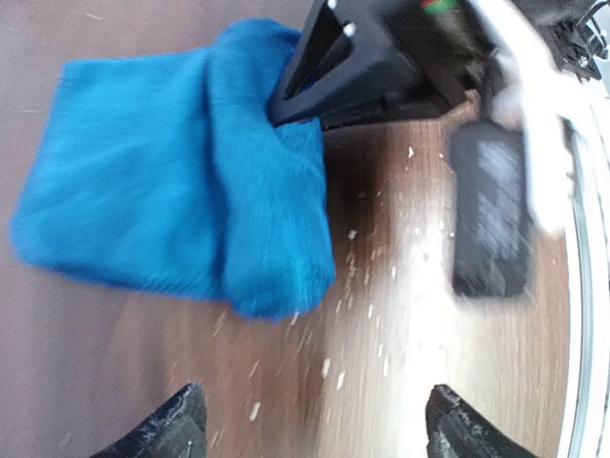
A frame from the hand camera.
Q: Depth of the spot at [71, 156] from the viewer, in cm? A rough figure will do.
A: Somewhere near 16 centimeters.
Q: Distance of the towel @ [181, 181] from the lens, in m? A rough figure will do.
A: 0.16 meters.
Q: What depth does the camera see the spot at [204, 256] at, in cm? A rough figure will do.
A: 15 centimeters or so.
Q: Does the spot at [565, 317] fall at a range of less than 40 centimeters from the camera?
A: yes
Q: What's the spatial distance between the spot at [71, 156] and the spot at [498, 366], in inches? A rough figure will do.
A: Around 12 inches.
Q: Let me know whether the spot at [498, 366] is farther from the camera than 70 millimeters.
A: yes
